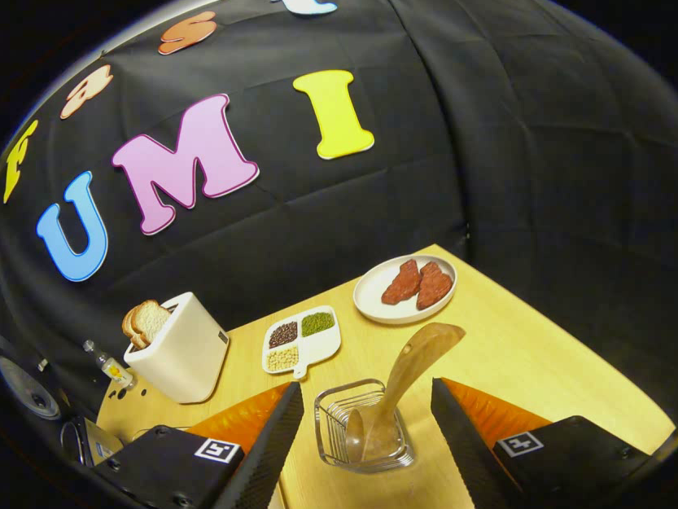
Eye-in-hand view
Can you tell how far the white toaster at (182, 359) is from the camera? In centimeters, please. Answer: around 35.9 centimeters
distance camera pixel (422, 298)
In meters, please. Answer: around 0.408 meters
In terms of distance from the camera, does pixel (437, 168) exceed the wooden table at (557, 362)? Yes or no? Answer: yes
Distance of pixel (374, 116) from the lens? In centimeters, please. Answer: around 63.8 centimeters
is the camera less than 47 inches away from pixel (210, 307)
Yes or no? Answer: yes
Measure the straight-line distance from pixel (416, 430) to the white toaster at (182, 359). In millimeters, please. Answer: around 386 millimeters
